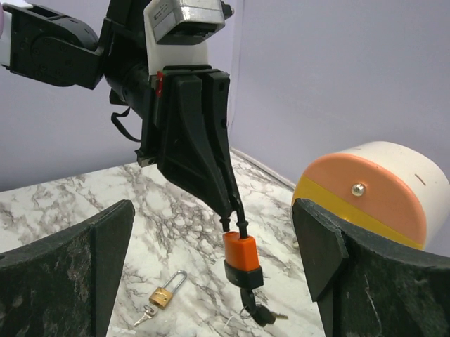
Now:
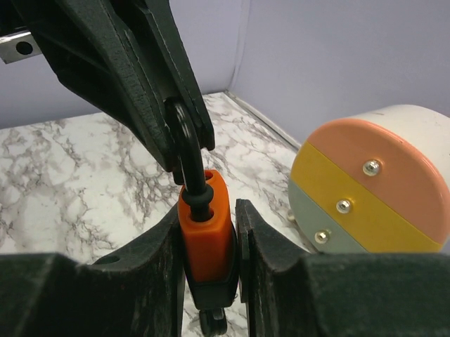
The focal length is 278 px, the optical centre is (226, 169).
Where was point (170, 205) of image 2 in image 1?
[189, 241]
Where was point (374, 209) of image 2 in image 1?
[365, 224]
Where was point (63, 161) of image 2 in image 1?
[88, 209]
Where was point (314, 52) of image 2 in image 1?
[297, 106]
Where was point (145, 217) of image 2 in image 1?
[168, 253]
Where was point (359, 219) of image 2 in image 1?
hidden
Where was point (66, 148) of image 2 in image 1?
[89, 199]
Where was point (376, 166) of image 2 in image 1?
[361, 187]
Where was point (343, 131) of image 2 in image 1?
[331, 164]
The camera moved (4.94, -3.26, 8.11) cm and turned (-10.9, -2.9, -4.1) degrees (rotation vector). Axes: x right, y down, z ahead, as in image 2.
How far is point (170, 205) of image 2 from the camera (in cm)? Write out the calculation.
In image 1: (189, 241)
Lens distortion: small
Corrected for the turn = (189, 241) rotated by (10.9, 2.9, 4.1) degrees = (201, 184)
Disparity in x = 201 - 170 = 31 px
Pixels from centre = 201 - 226 = -25 px
Depth = (focal length × move right - pixels from centre × move ahead) / disparity = (278 × 4.94 - (-25) × 8.11) / 31 = (1373.32 - (-202.75)) / 31 = 1576.07 / 31 = 50.8 cm
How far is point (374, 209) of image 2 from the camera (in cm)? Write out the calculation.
In image 1: (365, 224)
Lens distortion: small
Corrected for the turn = (365, 224) rotated by (10.9, 2.9, 4.1) degrees = (377, 181)
Disparity in y = 181 - 209 = -28 px
Pixels from centre = 181 - 169 = 12 px
Depth = (focal length × move down - pixels from centre × move ahead) / disparity = (278 × (-3.26) - 12 × 8.11) / (-28) = (-906.28 - 97.32) / (-28) = -1003.6 / (-28) = 35.8 cm
